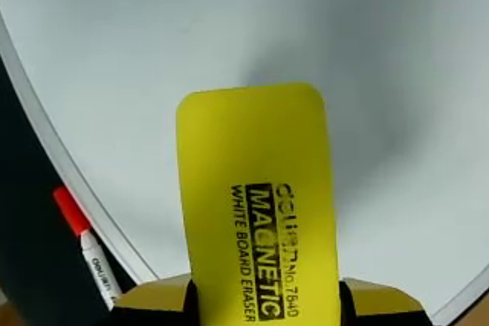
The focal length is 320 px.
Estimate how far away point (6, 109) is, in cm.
20.6
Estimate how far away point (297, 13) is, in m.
0.188
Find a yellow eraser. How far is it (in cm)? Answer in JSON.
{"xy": [252, 146], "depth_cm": 9.9}
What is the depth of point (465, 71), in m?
0.180
